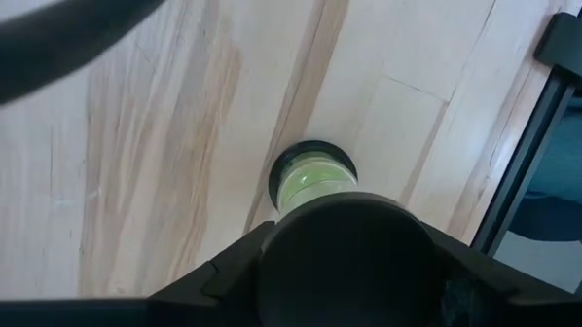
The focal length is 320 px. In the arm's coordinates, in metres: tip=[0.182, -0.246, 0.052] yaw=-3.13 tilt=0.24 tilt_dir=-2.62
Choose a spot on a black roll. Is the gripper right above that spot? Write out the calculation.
Black roll: pixel (343, 267)
Going straight down, the gripper lands at: (342, 232)
Gap right in the picture ≈ -0.010 m
Gap up in the picture ≈ 0.005 m, ignoring height (the point only appears below the landing spot because of the viewpoint)
Picture right, in the arm's axes = (cos(yaw), sin(yaw)) = (cos(-3.13), sin(-3.13)) = (-1.000, -0.012)
Picture up, in the arm's axes = (-sin(yaw), cos(yaw)) = (0.012, -1.000)
Move = gap right × picture right + gap up × picture up = -0.010 × (-1.000, -0.012) + 0.005 × (0.012, -1.000) = (0.010, -0.005) m
New position = tip + move = (0.182, -0.246) + (0.010, -0.005) = (0.192, -0.251) m
Length of the move = √(0.010² + (-0.005)²) = 0.011 m
Lined up (within 0.02 m)? 0.011 < 0.02, so yes
